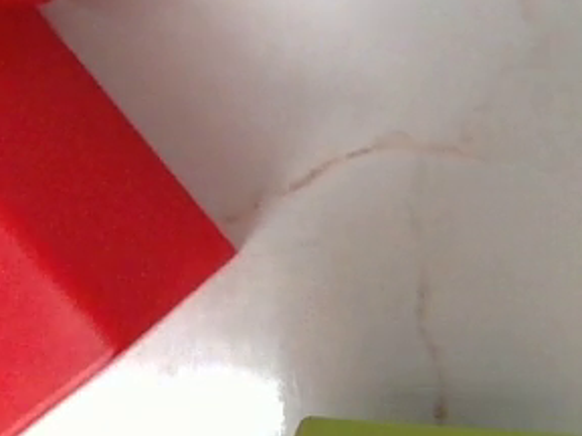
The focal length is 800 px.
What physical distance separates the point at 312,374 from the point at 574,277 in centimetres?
3.6

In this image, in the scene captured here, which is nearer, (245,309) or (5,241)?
(5,241)

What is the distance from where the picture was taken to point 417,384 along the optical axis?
0.099 meters

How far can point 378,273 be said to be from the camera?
96 millimetres

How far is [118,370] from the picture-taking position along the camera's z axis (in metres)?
0.110

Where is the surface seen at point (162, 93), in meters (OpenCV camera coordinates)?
(-0.014, -0.014, 0.098)

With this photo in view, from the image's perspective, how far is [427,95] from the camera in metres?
0.090

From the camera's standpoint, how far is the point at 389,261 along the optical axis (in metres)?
0.096

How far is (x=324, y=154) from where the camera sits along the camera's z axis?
9.5 cm

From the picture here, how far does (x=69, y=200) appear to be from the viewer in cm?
8.0

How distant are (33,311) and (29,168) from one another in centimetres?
1.4

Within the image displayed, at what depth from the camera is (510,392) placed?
0.096 meters

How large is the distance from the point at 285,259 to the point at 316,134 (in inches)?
0.63

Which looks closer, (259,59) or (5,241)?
(5,241)

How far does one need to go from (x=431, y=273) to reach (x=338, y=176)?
1.6cm

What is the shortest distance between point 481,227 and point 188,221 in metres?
0.034

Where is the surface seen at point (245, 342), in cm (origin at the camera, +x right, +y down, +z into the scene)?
(-0.6, 1.6, 10.4)

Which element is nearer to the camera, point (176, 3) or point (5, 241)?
point (5, 241)

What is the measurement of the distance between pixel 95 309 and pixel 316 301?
33mm

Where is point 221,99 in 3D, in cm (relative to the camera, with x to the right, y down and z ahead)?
(-0.8, -1.3, 9.7)

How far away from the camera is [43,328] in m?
0.073
